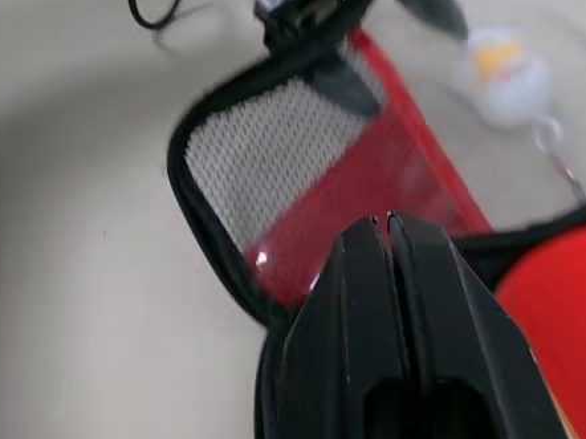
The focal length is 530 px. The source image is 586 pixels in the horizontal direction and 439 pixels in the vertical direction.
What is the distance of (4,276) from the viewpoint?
0.265 meters

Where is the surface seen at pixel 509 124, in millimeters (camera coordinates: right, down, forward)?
(131, -58, 304)

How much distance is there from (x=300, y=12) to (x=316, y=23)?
0.034 ft

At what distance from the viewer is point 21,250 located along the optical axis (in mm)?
273

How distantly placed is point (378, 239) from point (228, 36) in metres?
0.313

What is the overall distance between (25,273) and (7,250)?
0.062 feet

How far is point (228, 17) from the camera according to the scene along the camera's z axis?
37.0 centimetres

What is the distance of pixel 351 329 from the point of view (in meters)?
0.064

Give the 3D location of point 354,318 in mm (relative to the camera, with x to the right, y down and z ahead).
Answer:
(8, 12, 65)

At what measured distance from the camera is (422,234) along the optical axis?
0.259 feet

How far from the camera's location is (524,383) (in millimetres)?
61

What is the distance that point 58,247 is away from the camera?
27.3 centimetres

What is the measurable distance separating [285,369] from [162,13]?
0.361 metres

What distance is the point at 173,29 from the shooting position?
1.192 ft

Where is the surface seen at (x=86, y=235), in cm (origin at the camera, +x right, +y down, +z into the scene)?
(-10.4, 0.8, 27.5)

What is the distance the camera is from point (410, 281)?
2.75 inches

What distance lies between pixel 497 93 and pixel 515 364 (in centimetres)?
27.0

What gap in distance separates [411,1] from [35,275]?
24.3cm
